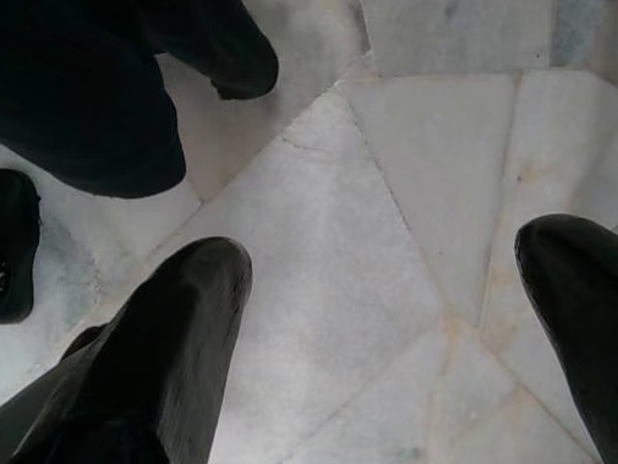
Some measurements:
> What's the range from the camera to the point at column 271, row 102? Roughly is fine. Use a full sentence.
From the viewpoint of this photo, the point at column 271, row 102 is 587 mm away.
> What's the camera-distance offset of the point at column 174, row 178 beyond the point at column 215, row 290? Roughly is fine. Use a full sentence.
From the camera, the point at column 174, row 178 is more distant than the point at column 215, row 290 by 220 mm.
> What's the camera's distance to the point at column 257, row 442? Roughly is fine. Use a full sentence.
In this image, the depth of the point at column 257, row 442 is roughly 625 mm.
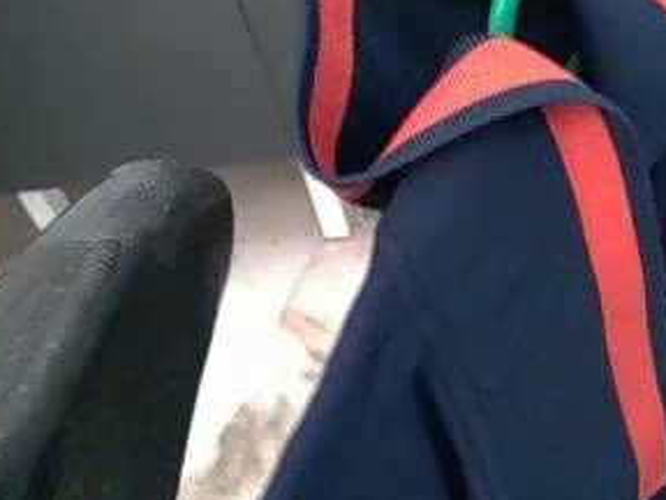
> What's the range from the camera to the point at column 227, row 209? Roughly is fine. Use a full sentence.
From the viewpoint of this photo, the point at column 227, row 209 is 105 mm away.
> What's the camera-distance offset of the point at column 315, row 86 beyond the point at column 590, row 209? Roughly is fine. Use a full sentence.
From the camera, the point at column 315, row 86 is more distant than the point at column 590, row 209 by 26 mm.
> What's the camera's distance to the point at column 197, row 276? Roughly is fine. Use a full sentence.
In this image, the depth of the point at column 197, row 276 is roughly 88 mm.
